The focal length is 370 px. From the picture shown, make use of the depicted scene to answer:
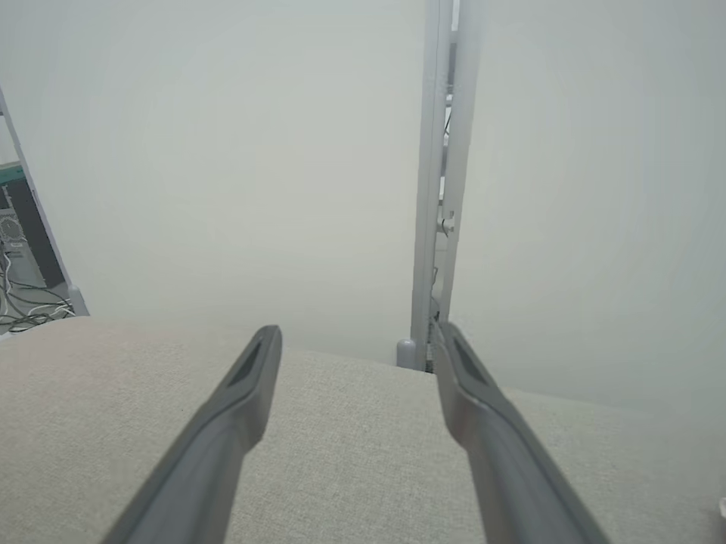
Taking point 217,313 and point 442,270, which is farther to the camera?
point 217,313

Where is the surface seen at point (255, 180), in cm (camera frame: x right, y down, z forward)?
(-20.0, -17.1, 69.2)

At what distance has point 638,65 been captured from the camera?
1.499 feet

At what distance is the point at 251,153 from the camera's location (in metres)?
0.672

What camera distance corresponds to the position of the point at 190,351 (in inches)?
19.60

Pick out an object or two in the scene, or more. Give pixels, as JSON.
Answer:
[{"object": "computer", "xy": [35, 234]}]

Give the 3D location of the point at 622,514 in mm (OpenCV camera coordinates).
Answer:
(203, 190, 289)

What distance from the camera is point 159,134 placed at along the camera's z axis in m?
0.702

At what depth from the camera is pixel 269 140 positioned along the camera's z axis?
651 millimetres

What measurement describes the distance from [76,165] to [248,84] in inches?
18.93

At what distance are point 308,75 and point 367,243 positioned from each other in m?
0.291

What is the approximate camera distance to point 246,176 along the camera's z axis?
0.694 m

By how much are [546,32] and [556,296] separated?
1.243ft

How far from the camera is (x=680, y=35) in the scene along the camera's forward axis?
430mm

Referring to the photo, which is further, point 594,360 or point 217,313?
point 217,313

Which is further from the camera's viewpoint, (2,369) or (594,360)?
(594,360)

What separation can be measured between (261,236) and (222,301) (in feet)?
0.699

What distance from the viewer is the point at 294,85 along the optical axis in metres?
0.593
